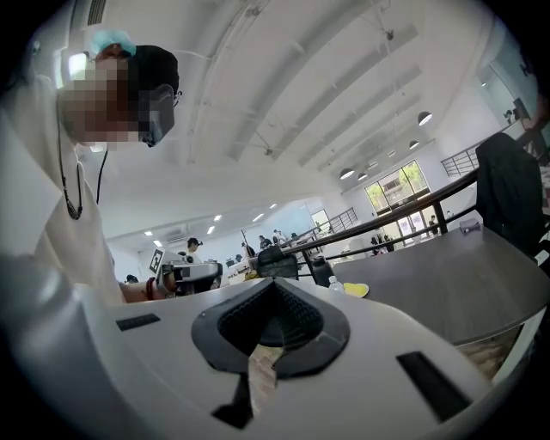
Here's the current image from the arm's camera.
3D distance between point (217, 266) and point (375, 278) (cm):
64.8
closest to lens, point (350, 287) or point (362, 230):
point (350, 287)
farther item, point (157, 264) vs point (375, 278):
point (375, 278)
